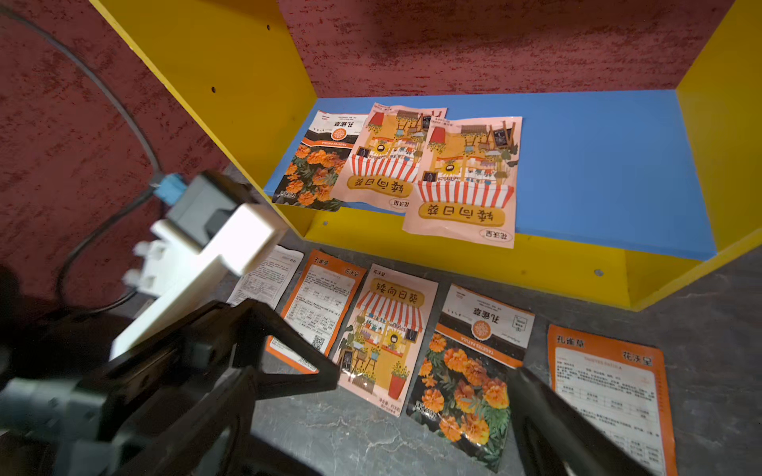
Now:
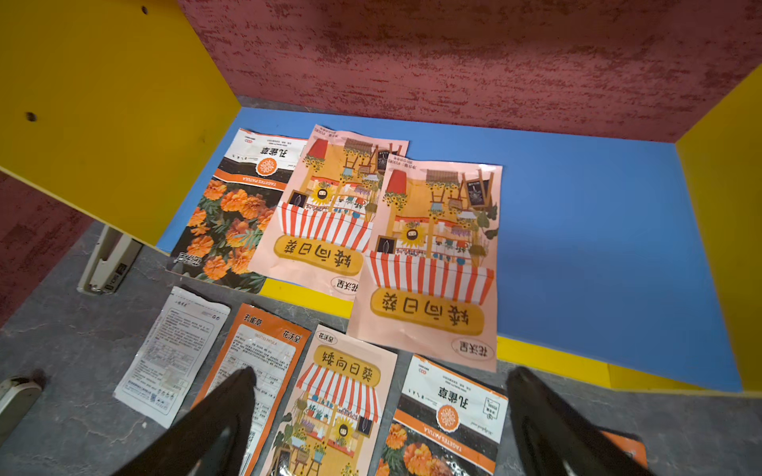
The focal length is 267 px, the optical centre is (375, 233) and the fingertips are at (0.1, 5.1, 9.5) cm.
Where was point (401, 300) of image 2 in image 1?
[441, 208]
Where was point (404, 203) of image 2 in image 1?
[443, 149]
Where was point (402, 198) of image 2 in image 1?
[442, 146]
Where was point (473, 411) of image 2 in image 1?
[503, 325]
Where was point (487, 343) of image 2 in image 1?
[507, 231]
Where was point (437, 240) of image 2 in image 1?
[469, 169]
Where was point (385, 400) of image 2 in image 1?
[428, 317]
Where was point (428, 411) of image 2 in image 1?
[464, 325]
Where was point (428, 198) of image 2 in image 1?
[463, 144]
